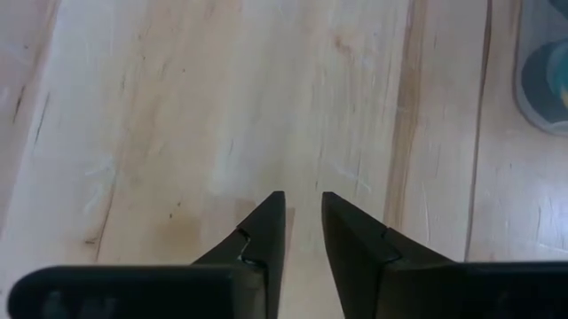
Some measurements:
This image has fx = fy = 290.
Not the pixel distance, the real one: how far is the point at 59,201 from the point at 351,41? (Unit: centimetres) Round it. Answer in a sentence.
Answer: A straight line from the point at 59,201 to the point at 351,41 would be 16 cm long.
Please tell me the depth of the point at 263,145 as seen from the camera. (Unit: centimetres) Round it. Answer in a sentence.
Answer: The point at 263,145 lies at roughly 14 cm from the camera.
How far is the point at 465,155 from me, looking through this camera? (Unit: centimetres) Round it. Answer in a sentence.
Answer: The point at 465,155 is at a depth of 15 cm.
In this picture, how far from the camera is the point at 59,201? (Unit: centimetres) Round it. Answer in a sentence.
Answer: From the lens, the point at 59,201 is about 14 cm away.
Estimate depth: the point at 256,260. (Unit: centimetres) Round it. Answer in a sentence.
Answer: Measured from the camera, the point at 256,260 is 6 cm away.
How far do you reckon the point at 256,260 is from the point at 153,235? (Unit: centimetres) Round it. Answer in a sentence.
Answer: Going straight from the point at 256,260 to the point at 153,235 covers 10 cm.
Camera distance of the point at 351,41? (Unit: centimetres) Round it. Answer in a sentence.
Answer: From where the picture was taken, the point at 351,41 is about 15 cm away.
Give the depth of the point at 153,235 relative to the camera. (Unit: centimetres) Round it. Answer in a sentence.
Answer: Measured from the camera, the point at 153,235 is 14 cm away.
